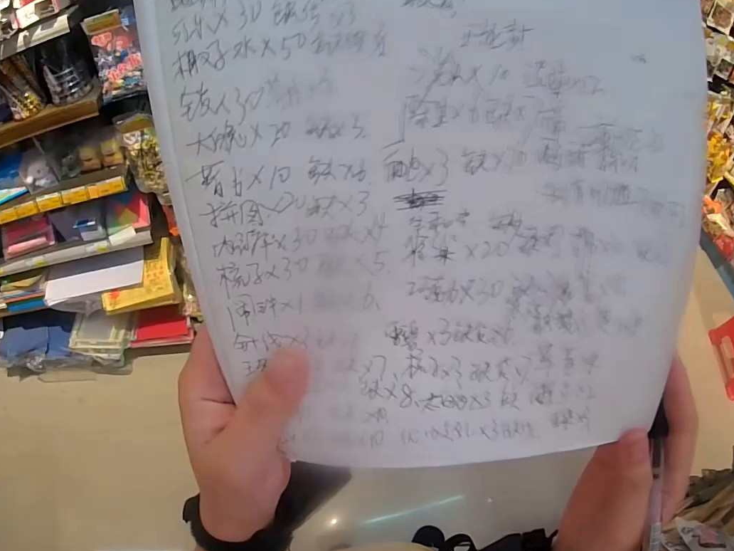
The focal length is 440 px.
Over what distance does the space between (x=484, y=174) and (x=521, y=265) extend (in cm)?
3.4

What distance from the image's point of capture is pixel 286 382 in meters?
0.150

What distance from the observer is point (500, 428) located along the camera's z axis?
16.3 cm

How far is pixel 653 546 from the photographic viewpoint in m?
0.143

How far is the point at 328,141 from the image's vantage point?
0.120 metres

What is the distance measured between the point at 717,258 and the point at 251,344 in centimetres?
305.8

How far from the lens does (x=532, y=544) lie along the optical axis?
23.5 centimetres

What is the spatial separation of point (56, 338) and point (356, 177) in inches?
71.66

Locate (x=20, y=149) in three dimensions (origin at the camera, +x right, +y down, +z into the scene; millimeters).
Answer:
(-1057, -393, 985)

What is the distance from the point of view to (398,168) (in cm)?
12.7

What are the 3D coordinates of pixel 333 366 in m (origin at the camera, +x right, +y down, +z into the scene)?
(-0.012, 0.033, 0.158)

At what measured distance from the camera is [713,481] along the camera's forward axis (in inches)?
35.00

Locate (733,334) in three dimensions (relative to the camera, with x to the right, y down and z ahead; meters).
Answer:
(2.067, 0.324, 1.784)

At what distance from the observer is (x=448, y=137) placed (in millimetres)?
125

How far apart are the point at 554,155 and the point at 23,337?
6.679 ft

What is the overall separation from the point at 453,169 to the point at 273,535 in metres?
0.218

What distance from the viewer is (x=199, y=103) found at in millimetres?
108
